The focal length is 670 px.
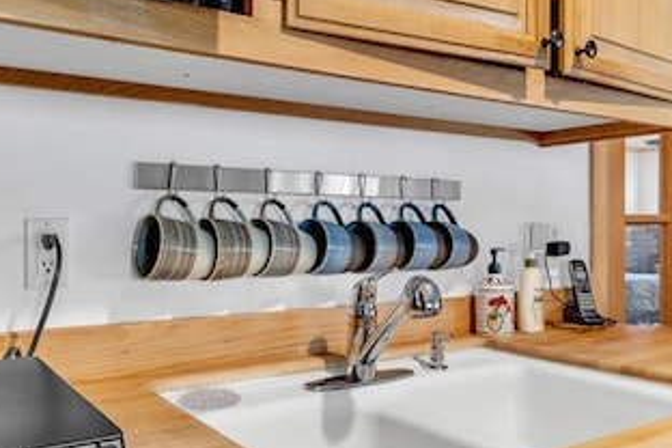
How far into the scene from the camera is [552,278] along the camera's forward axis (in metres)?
1.79

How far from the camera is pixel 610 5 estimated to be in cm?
128

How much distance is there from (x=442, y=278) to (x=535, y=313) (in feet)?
0.83

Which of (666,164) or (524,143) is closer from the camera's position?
(524,143)

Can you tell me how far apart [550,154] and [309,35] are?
107 cm

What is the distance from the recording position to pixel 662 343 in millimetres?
1555

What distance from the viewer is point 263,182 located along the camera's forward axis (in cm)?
124

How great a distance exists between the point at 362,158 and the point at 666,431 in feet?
2.42

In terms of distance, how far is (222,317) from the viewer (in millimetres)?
1206

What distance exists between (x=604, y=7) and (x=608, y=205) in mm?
786

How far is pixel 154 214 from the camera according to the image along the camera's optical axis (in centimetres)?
113

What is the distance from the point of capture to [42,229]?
3.34 feet

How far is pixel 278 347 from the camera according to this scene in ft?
4.18

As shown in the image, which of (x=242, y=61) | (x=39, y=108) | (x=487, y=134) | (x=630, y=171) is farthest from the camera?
(x=630, y=171)

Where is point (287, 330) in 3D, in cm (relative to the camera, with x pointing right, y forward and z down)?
(-10, 128, 21)

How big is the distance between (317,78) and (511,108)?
0.49m

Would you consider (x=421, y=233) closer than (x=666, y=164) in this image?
Yes

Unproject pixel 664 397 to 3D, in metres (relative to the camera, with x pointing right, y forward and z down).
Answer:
(0.54, 1.21, 0.29)

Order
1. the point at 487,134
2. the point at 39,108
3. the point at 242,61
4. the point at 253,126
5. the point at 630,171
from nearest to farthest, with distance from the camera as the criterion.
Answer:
the point at 242,61 < the point at 39,108 < the point at 253,126 < the point at 487,134 < the point at 630,171

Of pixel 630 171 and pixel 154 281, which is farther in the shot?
pixel 630 171

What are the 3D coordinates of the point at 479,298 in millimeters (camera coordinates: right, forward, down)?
(319, 1591, 171)

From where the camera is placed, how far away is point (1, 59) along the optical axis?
931 mm

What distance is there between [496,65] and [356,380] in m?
0.59
